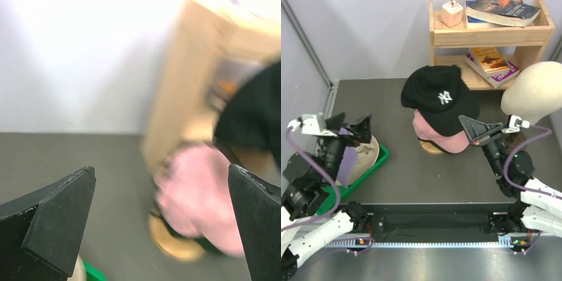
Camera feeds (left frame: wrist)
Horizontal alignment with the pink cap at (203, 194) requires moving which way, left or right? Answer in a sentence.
In the photo, the pink cap at (203, 194) is found to the right of the gripper.
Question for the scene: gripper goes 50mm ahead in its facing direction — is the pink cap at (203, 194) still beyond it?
Yes.
